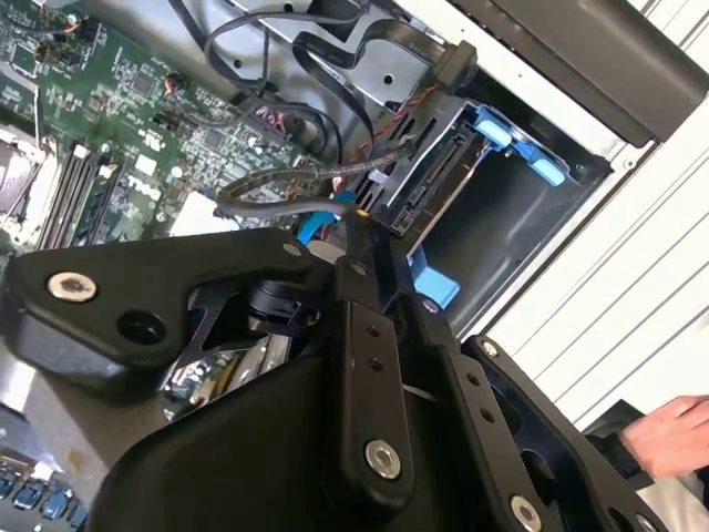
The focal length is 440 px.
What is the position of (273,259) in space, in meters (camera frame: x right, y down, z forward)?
(-0.019, -0.001, 0.104)

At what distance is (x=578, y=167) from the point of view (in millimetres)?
197

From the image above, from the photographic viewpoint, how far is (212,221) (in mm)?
347

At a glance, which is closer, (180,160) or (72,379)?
(72,379)

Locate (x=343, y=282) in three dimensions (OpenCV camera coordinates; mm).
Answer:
(-2, 5, 111)

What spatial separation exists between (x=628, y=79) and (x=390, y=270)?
0.123 m

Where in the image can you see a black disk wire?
(278, 207)

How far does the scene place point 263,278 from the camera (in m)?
0.101

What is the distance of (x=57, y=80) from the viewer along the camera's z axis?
31.1 centimetres

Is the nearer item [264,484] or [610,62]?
[264,484]

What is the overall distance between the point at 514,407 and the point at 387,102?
0.184 metres

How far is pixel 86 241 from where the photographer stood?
0.352 metres

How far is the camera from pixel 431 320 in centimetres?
12.0

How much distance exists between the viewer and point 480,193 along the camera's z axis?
0.295m

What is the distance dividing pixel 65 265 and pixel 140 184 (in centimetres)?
30.2

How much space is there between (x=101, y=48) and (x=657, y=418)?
744mm

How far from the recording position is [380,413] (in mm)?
74
